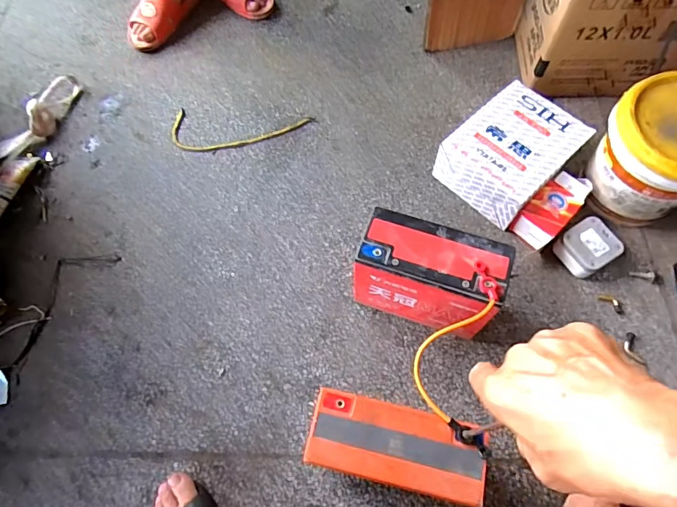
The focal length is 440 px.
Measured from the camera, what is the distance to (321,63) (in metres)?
0.871

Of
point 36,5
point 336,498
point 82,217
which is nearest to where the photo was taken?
point 336,498

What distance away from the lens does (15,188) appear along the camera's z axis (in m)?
0.769

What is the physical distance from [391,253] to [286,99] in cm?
46.4

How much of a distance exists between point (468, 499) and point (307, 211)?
0.482m

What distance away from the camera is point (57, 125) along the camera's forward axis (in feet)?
2.760

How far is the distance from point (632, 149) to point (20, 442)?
0.922 m

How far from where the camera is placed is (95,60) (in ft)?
2.968

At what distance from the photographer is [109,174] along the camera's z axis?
792 millimetres

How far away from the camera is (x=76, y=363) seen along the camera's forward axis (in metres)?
0.648

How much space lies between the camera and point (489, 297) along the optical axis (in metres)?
0.492

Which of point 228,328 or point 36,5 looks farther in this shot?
point 36,5

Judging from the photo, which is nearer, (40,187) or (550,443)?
(550,443)

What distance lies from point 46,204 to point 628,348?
0.961 meters

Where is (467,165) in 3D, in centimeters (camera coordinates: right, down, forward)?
(19.8, -13.6, 67.5)

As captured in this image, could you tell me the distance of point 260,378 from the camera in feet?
2.086

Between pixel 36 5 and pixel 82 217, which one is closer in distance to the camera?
pixel 82 217

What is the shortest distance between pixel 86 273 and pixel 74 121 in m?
0.332

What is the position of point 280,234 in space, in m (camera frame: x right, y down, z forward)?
(-0.096, -0.032, 0.729)

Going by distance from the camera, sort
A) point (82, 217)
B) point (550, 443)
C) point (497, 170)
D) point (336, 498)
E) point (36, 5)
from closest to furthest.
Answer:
point (550, 443) → point (336, 498) → point (497, 170) → point (82, 217) → point (36, 5)

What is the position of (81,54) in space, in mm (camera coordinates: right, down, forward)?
(-537, -416, 913)

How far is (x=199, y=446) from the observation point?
1.971 ft

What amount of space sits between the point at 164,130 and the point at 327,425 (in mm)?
640
